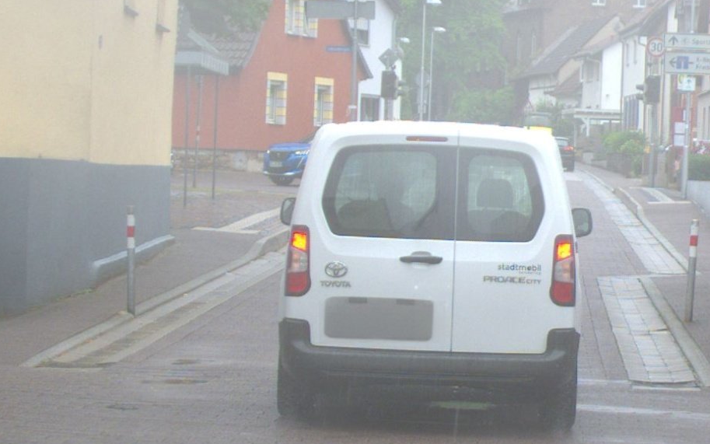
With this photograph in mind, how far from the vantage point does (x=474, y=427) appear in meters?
15.8

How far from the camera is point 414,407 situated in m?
15.0

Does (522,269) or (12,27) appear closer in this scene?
(522,269)

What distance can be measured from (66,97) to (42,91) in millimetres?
240

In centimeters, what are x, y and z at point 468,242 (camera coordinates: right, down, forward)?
(64, 11, 1498)

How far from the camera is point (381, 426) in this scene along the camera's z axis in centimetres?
1511

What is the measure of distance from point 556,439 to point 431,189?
1.71 metres

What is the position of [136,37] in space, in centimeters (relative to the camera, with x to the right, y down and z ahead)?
(-222, -186, 2724)

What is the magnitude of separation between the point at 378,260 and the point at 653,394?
3.94 m

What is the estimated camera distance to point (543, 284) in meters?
15.0

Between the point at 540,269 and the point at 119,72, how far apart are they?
11866 mm

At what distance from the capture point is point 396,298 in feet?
49.2

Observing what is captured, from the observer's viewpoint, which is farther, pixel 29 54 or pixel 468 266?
pixel 29 54

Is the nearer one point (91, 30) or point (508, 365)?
point (508, 365)

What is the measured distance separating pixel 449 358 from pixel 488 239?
708 mm

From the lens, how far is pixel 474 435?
1545 centimetres

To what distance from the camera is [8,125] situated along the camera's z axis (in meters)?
26.2

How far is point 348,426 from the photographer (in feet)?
50.9

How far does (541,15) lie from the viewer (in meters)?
15.1

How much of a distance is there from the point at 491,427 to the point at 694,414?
2193 mm

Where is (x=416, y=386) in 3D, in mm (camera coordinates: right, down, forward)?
(344, 908, 14859)
